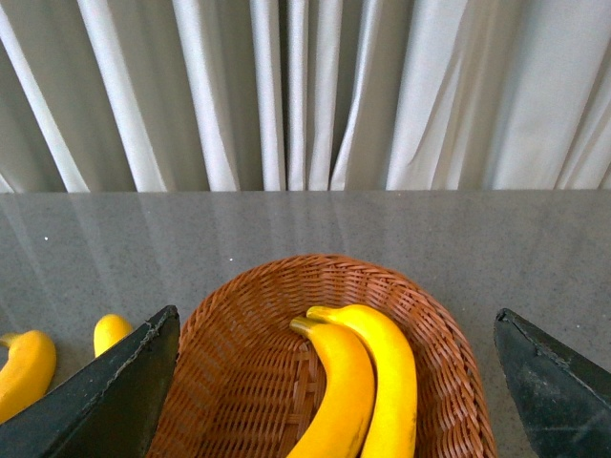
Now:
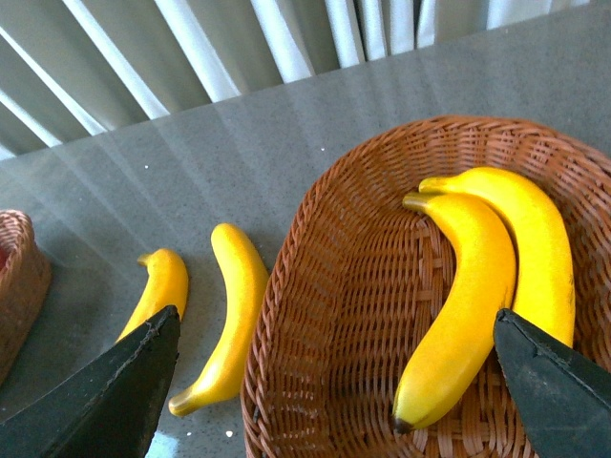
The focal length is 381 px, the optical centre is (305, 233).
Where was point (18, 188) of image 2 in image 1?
out of view
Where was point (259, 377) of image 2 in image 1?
out of view
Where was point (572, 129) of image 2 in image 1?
[436, 284]
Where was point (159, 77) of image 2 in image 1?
[89, 157]
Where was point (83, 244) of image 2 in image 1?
out of view
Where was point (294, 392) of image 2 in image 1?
out of view
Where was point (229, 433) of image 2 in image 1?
out of view
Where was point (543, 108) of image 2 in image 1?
[418, 263]
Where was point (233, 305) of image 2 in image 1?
hidden
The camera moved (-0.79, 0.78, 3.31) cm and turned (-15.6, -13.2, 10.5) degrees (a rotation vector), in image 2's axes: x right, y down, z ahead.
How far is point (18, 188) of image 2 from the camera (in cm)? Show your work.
Same point in image 1: out of view, so can't triangulate
Depth by eye ≈ 67.8 cm
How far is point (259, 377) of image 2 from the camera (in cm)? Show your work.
Same point in image 1: out of view, so can't triangulate
Depth by eye ≈ 23.7 cm
